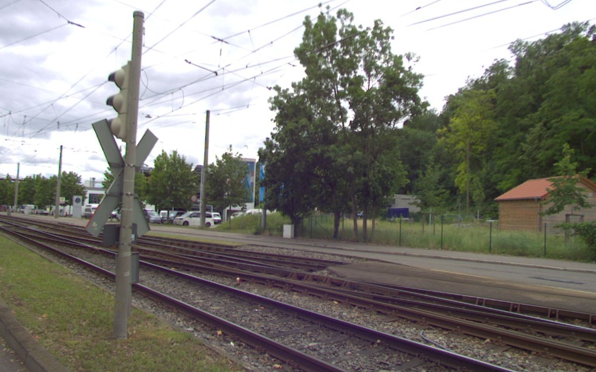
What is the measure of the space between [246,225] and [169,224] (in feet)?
36.4

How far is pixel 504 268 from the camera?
606 inches

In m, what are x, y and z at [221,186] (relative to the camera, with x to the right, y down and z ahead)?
(-7.03, -0.01, 39.76)

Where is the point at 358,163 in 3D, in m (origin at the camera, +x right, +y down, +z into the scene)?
(3.63, -1.34, 26.51)

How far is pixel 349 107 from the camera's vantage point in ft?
85.2

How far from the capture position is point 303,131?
25043 mm

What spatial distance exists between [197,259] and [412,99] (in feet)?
57.0

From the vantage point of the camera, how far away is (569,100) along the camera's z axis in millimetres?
53203

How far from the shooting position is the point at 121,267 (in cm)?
1209

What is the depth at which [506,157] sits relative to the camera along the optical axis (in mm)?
70338

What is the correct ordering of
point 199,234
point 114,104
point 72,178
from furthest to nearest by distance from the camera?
1. point 72,178
2. point 199,234
3. point 114,104

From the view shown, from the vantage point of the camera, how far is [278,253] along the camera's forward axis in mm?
17630

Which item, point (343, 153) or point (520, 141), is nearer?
point (343, 153)

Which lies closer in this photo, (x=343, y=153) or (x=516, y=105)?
(x=343, y=153)

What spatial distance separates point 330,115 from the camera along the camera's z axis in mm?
29742

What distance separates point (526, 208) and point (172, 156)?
117 ft

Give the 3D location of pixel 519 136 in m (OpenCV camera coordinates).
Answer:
(30.81, -6.69, 63.02)

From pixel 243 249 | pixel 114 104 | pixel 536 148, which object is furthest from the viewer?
pixel 536 148

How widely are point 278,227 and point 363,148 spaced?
35.1 feet

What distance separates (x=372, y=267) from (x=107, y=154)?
32.3ft

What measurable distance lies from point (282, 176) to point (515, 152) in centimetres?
4724

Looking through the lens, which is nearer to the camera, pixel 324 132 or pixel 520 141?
pixel 324 132

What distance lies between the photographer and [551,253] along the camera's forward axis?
20.7 metres
